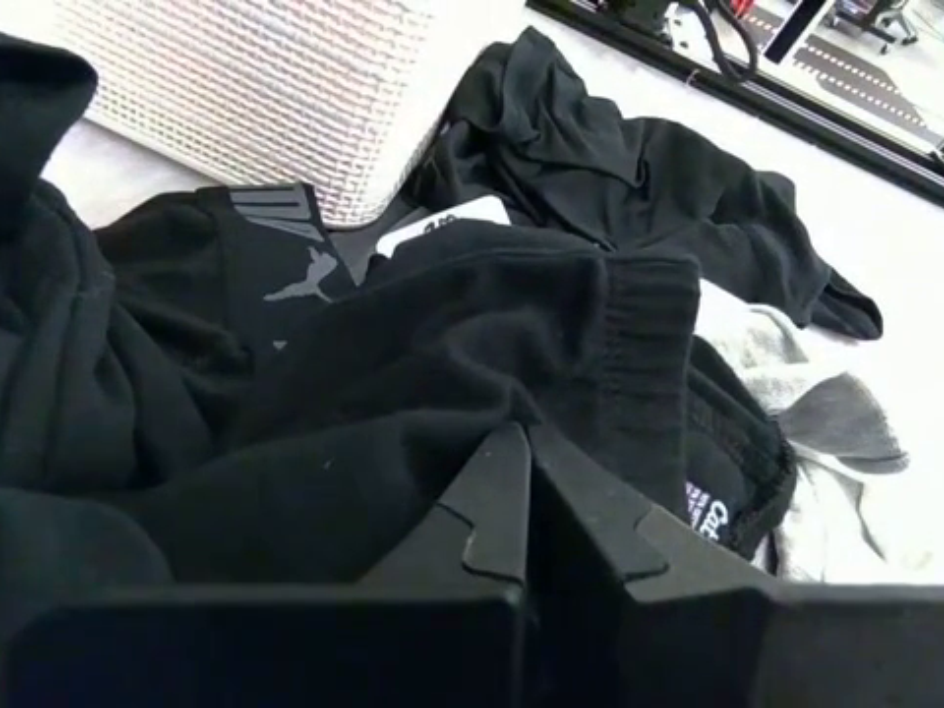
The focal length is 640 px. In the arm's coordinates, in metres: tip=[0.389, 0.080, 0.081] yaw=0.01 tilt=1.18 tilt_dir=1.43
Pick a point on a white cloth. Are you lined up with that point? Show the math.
White cloth: at (862, 531)
Going straight down, the gripper lands at: (393, 637)
Offset right in the image ≈ 0.114 m
Offset up in the image ≈ 0.023 m
Image right, in the arm's axes = (cos(yaw), sin(yaw)) = (cos(0.01), sin(0.01)) = (1.000, 0.010)
Image up, in the arm's axes = (-sin(yaw), cos(yaw)) = (-0.010, 1.000)
Move = offset right * image right + offset up * image up = 0.114 * (1.000, 0.010) + 0.023 * (-0.010, 1.000) = (0.114, 0.024) m
Target = tip + move = (0.389, 0.080) + (0.114, 0.024) = (0.503, 0.104) m
Distance to move = sqrt(0.114^2 + 0.024^2) = 0.116 m
Lined up (within 0.02 m)? 0.116 >= 0.02, so no
